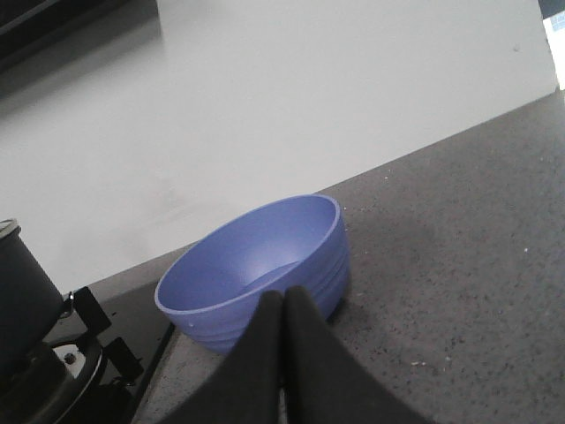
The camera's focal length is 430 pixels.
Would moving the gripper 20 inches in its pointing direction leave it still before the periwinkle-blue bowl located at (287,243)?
nope

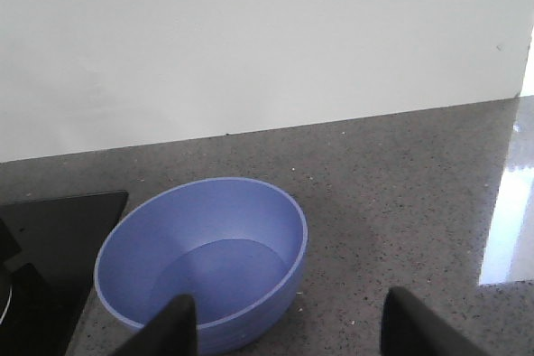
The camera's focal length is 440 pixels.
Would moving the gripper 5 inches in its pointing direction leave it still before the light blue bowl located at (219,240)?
yep

